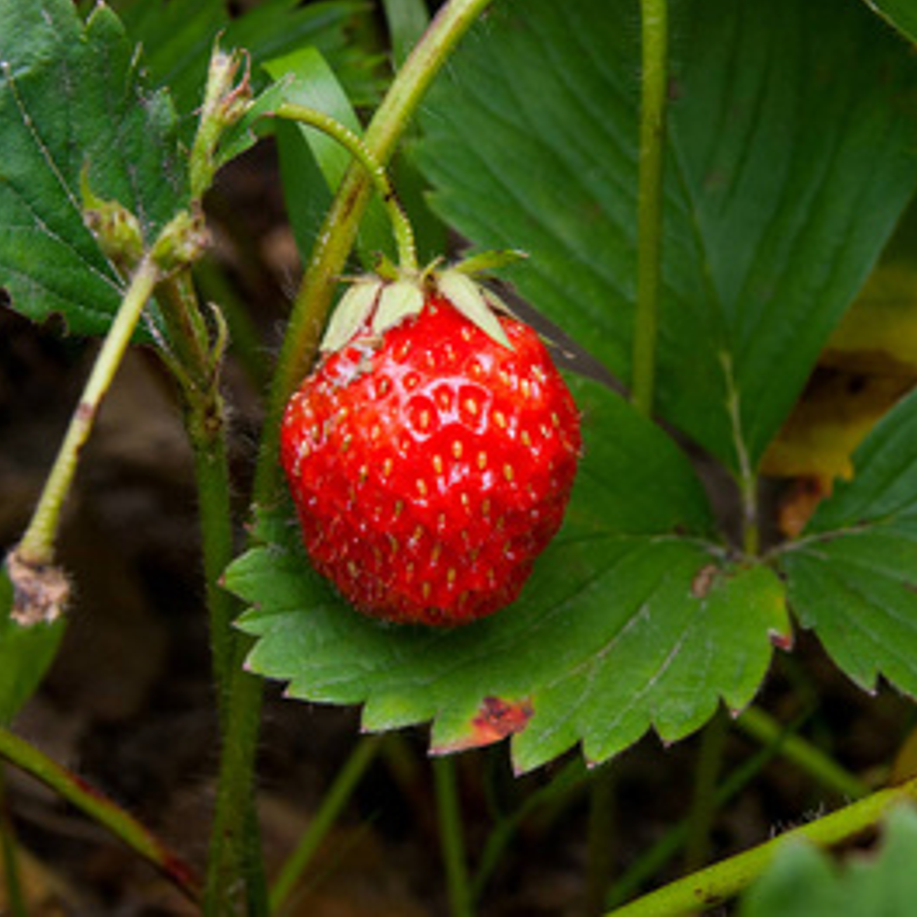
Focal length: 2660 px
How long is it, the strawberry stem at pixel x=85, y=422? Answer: ~2.7 centimeters
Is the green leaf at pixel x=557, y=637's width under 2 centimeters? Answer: no
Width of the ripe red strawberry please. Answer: ~2.7 centimeters
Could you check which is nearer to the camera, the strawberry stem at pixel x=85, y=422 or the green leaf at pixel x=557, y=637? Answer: the strawberry stem
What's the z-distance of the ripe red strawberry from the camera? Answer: ~24.3 centimeters
